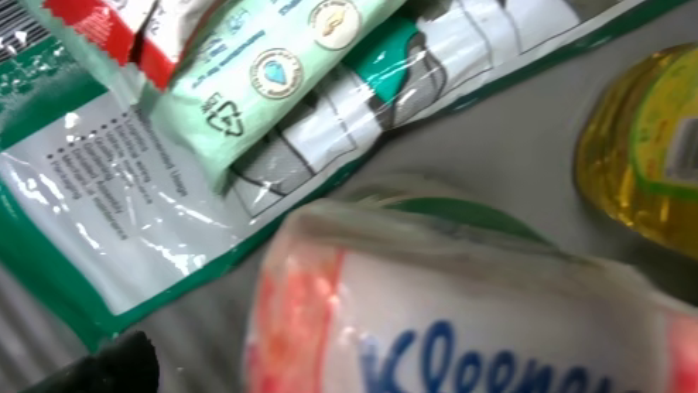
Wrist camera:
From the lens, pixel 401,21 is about 131mm away.
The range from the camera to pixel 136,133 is 144mm.
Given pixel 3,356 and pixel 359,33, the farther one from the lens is pixel 3,356.
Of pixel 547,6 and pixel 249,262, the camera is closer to pixel 547,6.
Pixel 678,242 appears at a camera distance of 110mm.
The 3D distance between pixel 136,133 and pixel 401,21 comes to 87mm.
